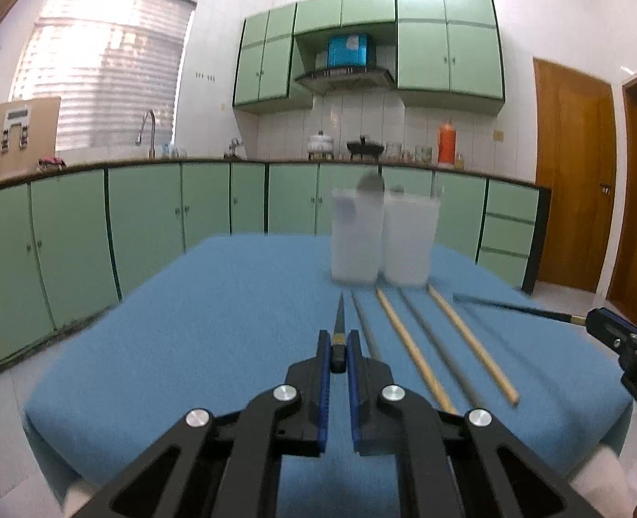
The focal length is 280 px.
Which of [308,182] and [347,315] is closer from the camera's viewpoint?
[347,315]

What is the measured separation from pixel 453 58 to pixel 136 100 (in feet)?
7.481

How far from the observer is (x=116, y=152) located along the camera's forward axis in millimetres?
1464

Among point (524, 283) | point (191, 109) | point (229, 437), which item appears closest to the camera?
point (229, 437)

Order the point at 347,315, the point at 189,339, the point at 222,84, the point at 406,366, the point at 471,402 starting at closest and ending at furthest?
the point at 471,402
the point at 406,366
the point at 189,339
the point at 347,315
the point at 222,84

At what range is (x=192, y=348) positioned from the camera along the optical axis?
219 millimetres

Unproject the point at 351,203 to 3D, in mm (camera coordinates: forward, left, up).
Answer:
(361, -42, 73)

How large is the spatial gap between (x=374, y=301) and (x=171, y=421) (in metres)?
0.251

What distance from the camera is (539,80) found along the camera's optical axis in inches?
58.73

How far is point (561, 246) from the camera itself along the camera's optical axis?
1.788 meters

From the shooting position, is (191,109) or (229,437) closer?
(229,437)

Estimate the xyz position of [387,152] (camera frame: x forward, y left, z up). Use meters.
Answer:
(1.887, -0.482, 0.773)

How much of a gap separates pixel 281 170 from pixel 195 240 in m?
0.919

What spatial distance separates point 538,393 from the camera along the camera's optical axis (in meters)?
0.152

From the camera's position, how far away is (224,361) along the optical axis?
20.7 centimetres

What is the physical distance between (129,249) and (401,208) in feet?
4.678

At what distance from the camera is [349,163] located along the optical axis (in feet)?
6.336

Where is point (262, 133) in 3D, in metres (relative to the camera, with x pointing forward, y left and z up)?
(2.796, 0.615, 1.349)

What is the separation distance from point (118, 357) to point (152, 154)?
194.9 centimetres

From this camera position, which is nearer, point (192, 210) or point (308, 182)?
point (192, 210)

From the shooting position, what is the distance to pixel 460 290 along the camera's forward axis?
36.1cm

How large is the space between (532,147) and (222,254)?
248.3 cm

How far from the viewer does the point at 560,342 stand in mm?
216
